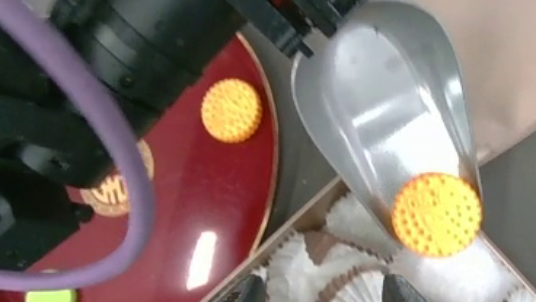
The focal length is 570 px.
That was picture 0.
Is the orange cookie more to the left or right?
Right

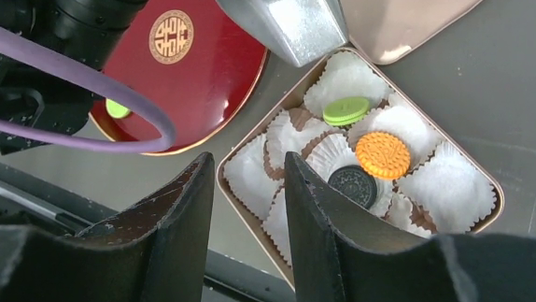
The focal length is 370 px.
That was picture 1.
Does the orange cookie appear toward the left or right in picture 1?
Right

